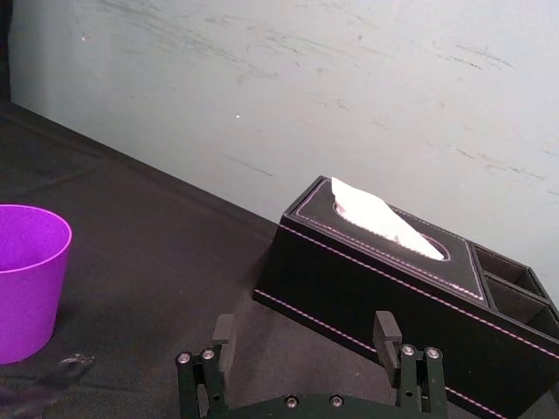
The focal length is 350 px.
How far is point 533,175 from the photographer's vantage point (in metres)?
0.557

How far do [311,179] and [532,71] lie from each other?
38.9 cm

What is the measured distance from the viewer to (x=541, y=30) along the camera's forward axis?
490 mm

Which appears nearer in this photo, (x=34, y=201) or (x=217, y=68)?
(x=34, y=201)

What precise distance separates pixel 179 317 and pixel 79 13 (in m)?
0.771

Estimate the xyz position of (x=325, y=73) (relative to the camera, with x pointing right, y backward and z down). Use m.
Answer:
(0.075, -0.607, -0.250)

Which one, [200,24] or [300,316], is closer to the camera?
[300,316]

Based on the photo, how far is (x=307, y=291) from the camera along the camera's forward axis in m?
0.297

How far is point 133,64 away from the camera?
728 mm

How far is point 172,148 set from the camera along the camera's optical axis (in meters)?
0.767

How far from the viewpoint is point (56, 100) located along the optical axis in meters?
0.832

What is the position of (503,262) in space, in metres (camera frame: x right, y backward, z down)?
(0.224, -0.346, 0.048)

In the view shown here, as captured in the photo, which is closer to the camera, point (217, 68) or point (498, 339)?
point (498, 339)

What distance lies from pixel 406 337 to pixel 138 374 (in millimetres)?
204

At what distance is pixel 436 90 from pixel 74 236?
553 mm

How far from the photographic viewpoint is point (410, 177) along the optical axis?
0.620m

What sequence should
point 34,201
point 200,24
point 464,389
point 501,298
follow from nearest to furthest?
point 464,389 → point 501,298 → point 34,201 → point 200,24

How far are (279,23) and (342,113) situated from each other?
0.194 metres

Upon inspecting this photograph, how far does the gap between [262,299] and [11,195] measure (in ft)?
0.887

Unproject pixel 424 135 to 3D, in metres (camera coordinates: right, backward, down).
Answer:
(0.242, -0.588, -0.136)

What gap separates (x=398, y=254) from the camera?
11.06 inches

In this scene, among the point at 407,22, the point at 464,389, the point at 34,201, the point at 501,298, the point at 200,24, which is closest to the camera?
the point at 464,389

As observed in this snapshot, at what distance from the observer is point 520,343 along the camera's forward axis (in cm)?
24.8
